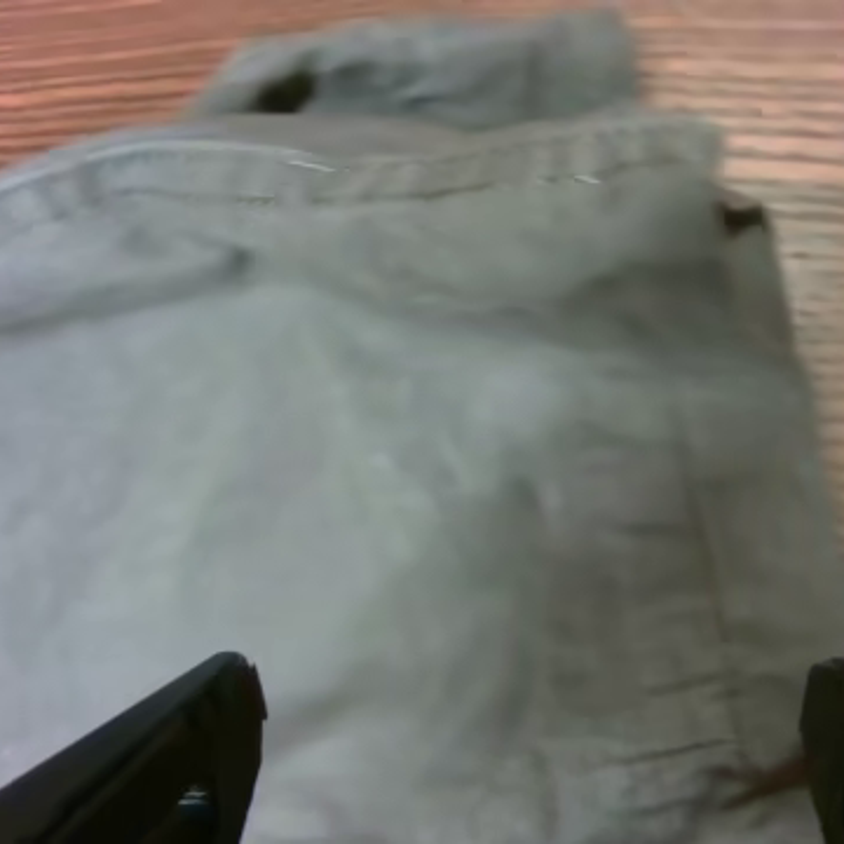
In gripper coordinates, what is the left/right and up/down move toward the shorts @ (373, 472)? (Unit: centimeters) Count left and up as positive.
4, -2
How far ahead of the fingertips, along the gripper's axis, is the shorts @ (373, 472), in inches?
4
